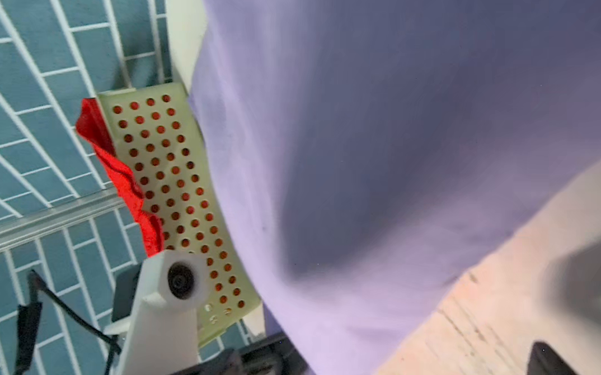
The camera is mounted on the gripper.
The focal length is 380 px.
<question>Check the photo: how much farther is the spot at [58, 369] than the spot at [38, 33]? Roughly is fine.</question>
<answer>31 cm</answer>
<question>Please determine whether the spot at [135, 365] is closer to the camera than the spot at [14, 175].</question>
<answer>yep</answer>
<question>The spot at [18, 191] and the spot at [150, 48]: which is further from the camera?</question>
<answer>the spot at [18, 191]</answer>
